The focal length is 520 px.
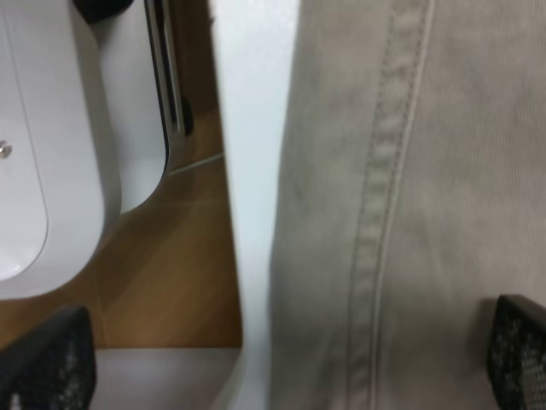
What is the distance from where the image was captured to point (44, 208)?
1.046 feet

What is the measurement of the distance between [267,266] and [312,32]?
60mm

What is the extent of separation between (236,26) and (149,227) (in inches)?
29.83

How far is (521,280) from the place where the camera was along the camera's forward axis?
13.5cm

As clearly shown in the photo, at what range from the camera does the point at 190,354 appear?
907 millimetres

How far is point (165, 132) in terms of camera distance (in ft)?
1.76

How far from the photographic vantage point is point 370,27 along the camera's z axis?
0.391 feet

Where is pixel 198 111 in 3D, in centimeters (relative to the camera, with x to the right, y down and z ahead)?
(-11.6, -14.3, 79.0)

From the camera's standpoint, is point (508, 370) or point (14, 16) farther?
point (14, 16)

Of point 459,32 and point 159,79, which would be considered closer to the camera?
point 459,32

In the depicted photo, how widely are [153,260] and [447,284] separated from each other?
0.78 metres

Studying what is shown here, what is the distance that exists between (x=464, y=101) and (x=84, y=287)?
2.827 feet

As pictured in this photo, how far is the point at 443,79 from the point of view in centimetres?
12.2

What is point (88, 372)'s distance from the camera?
0.357 ft

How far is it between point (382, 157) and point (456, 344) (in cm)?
5.5

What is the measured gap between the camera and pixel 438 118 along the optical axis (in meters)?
0.12

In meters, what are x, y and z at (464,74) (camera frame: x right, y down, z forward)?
(0.044, -0.030, 0.122)

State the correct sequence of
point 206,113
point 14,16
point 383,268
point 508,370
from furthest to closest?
point 206,113 → point 14,16 → point 383,268 → point 508,370

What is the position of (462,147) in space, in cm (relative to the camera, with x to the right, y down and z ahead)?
(4.5, -1.4, 12.6)

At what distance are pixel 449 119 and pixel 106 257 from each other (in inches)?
32.18

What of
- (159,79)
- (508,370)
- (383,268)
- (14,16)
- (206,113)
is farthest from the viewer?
(206,113)

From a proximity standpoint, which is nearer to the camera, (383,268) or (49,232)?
(383,268)

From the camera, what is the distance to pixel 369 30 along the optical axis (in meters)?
0.12
